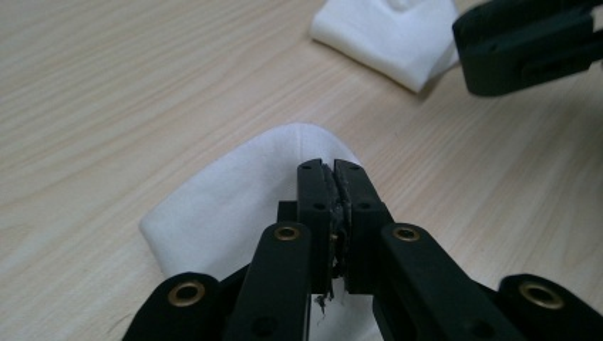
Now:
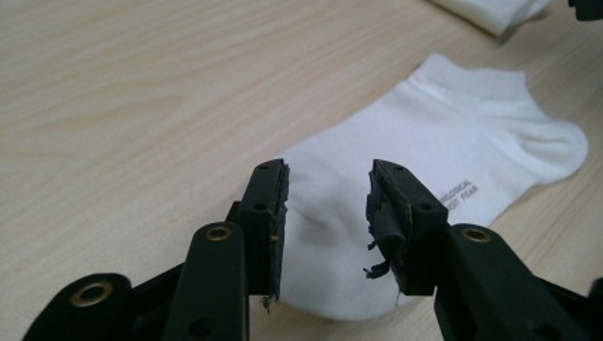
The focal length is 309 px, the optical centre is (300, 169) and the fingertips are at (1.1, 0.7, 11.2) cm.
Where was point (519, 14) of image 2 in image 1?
[439, 65]
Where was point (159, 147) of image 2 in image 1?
out of view
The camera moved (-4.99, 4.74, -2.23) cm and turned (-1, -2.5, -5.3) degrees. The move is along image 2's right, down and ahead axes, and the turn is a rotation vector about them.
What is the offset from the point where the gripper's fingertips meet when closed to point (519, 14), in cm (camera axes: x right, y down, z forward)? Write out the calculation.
Match in image 1: (439, 65)
Lens distortion: small
Without the rotation = (439, 65) rotated by (1, 2.5, 5.3) degrees = (466, 71)
Shift in y = 71 − 14 = 57 px
Pixels from centre = 71 − 169 = -98 px
Depth = (focal length × move down − pixels from centre × move ahead) ÷ shift = (309 × 4.74 − (-98) × (-2.23)) ÷ 57 = (1464.66 − 218.54) ÷ 57 = 1246.12 ÷ 57 = 21.9 cm
Right of the camera ≈ 15.8 cm
Down from the camera ≈ -11.2 cm
Offset = (right, down, depth) − fingertips = (15.8, -11.2, 21.9) − (1.1, 0.7, 11.2) = (14.7, -11.9, 10.7) cm
Would closing now pinch that exact spot? no
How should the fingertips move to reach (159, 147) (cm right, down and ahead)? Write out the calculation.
Match in image 1: out of view, so can't triangulate
Depth by eye ≈ 14.1 cm
Right of the camera = (x − centre x) × depth ÷ focal length = (159 − 300) × 14.1 ÷ 309 = -6.4 cm
Down from the camera = (y − centre y) × depth ÷ focal length = (147 − 169) × 14.1 ÷ 309 = -1.0 cm
Offset = (right, down, depth) − fingertips = (-6.4, -1.0, 14.1) − (1.1, 0.7, 11.2) = (-7.5, -1.7, 2.9) cm
Would closing now pinch that exact spot? no
